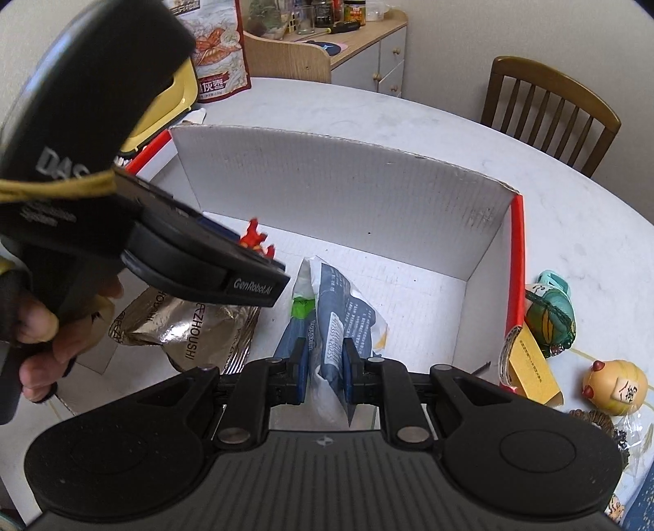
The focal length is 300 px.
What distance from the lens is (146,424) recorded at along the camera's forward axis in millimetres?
53

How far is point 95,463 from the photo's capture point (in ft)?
0.12

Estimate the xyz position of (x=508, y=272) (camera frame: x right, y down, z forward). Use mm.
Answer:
(99, 1, 144)

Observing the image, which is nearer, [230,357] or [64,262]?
[64,262]

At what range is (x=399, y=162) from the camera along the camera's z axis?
183 mm

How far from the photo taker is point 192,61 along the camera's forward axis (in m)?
0.37

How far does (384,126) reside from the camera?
1.252ft

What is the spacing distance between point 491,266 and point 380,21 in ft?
3.01

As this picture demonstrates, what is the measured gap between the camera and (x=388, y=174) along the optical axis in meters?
0.19

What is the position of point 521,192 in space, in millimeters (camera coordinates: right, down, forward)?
(241, -96, 308)

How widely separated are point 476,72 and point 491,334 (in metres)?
1.04

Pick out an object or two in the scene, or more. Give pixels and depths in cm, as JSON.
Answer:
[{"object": "silver snack bag", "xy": [192, 326], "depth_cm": 18.7}, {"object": "yellow carton", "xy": [531, 368], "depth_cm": 17.4}, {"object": "box", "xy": [347, 183], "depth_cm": 21.4}, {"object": "green pouch", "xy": [550, 315], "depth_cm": 16.5}]

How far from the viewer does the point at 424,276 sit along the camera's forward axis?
9.89 inches

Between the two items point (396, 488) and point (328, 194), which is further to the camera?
point (328, 194)

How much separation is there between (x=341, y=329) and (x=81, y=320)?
0.12 m

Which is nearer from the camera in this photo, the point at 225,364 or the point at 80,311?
the point at 80,311

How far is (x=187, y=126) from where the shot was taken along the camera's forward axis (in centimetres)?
21.6

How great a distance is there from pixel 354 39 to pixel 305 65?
0.725 feet
